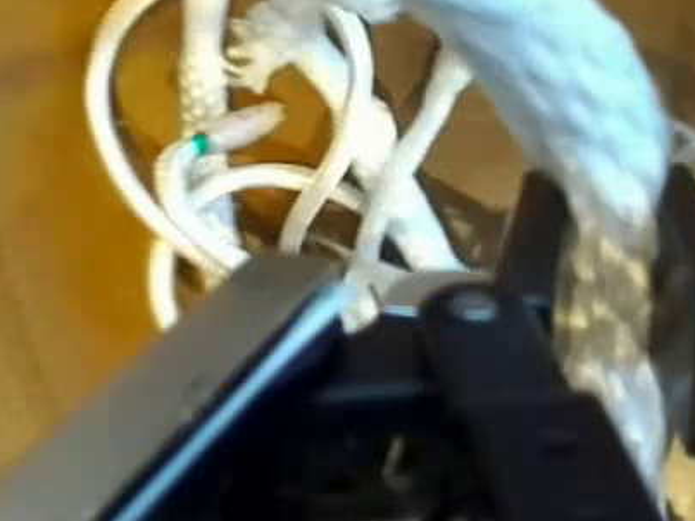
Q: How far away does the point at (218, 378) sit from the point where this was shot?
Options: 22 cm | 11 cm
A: 11 cm
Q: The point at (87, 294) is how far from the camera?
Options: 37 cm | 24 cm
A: 37 cm
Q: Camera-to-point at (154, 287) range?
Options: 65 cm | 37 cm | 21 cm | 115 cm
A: 37 cm
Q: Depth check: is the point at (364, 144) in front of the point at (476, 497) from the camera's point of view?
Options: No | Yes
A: No
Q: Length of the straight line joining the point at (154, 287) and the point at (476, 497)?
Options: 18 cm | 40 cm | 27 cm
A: 27 cm
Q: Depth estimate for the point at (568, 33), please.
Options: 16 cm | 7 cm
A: 16 cm
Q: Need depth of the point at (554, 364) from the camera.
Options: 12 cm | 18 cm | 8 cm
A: 12 cm
